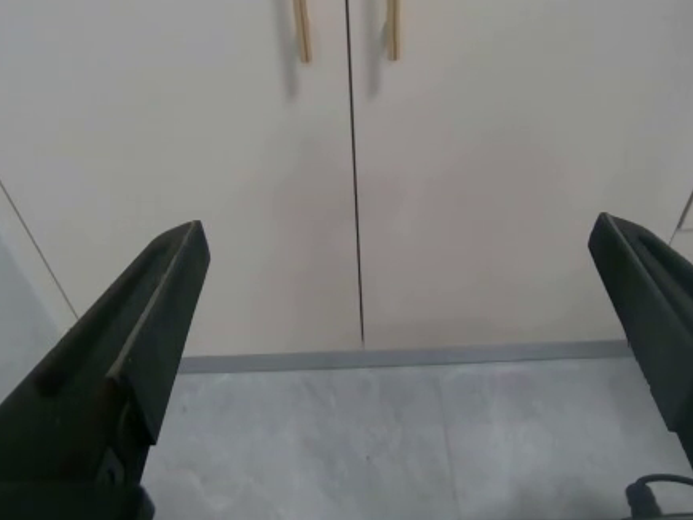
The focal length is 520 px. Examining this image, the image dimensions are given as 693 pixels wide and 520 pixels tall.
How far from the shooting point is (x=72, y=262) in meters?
0.635

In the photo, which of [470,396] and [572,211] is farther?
[470,396]

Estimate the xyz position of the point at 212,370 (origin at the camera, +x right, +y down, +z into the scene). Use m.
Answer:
(-0.222, 0.185, 0.870)

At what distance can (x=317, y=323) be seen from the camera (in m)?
0.725

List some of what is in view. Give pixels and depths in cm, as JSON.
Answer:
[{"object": "cupboard handles", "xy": [300, 13], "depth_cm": 43.9}]

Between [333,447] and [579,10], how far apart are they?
63.4cm

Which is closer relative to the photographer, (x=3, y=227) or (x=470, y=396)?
(x=3, y=227)

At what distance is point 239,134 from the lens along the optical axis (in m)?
0.533

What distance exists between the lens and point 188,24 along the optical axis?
0.461m

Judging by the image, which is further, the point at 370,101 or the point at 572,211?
the point at 572,211

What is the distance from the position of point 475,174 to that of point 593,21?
18.4cm

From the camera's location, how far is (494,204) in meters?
0.600

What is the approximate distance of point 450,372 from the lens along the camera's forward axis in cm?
85.7

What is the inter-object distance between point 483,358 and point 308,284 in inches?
14.04

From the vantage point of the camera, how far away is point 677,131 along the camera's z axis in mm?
539

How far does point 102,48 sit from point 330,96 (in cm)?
21.1

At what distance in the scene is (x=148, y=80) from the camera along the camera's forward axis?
49.3cm

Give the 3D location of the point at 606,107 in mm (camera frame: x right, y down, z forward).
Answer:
(268, -157, 520)
